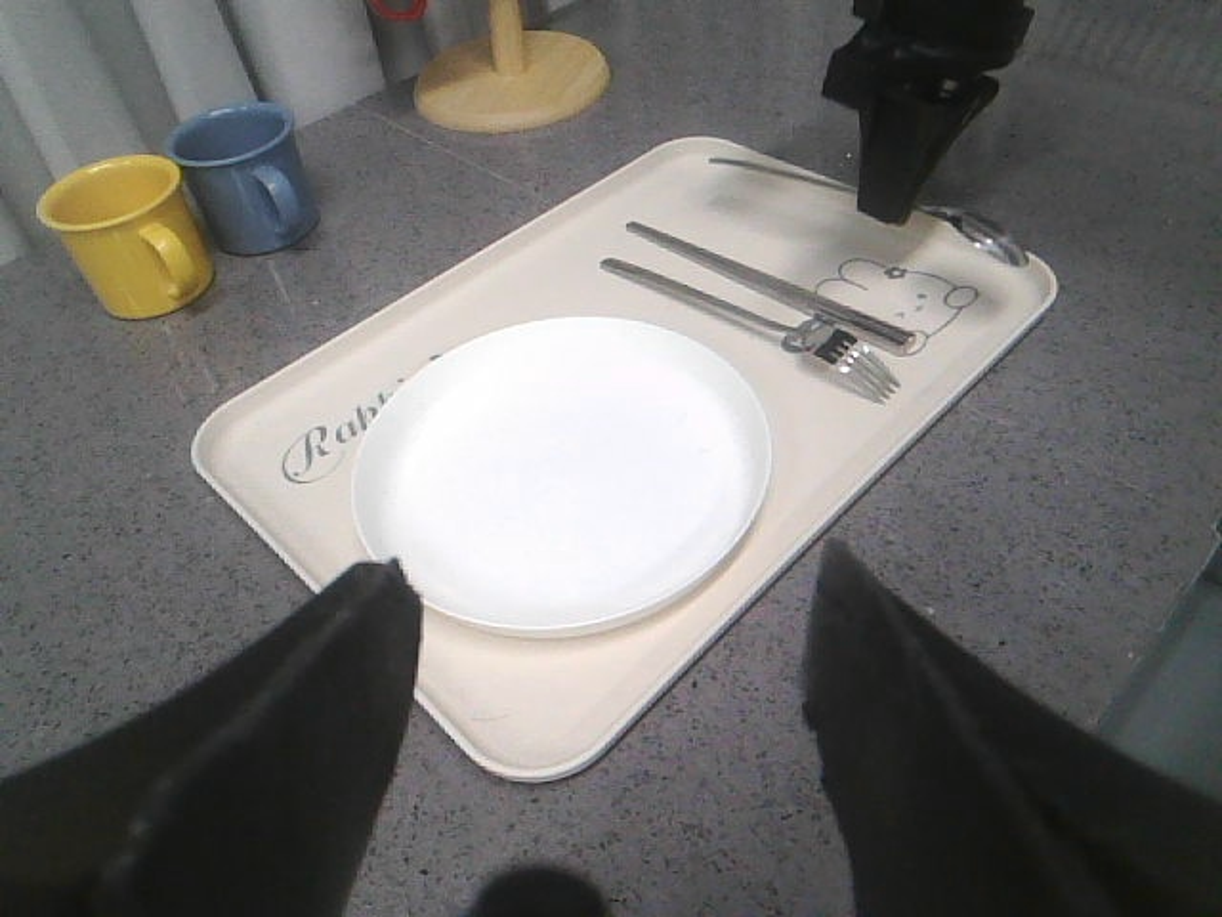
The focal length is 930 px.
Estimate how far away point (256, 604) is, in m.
0.40
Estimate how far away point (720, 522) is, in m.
0.39
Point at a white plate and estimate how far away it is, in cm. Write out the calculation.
Location: (566, 469)
Endpoints: (354, 476), (768, 476)
Size in pixels = 768 − 354 = 414 px
Actual size ≈ 18.4 cm
Distance = focal length × actual size ÷ size in pixels = 930 × 18.4 ÷ 414 = 41.3 cm
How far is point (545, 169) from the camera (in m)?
0.63
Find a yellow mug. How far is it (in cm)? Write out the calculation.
Location: (121, 218)
Endpoints: (98, 163), (152, 316)
Size in pixels = √((152 − 98)² + (316 − 163)²) = 162 px
Actual size ≈ 9.3 cm
Distance = focal length × actual size ÷ size in pixels = 930 × 9.3 ÷ 162 = 53.4 cm
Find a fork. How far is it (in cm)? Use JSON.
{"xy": [863, 373], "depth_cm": 45.6}
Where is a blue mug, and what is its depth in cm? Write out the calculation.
Location: (235, 151)
Endpoints: (222, 108), (261, 252)
Size in pixels = √((261 − 222)² + (252 − 108)²) = 149 px
Actual size ≈ 9.1 cm
Distance = focal length × actual size ÷ size in pixels = 930 × 9.1 ÷ 149 = 56.8 cm
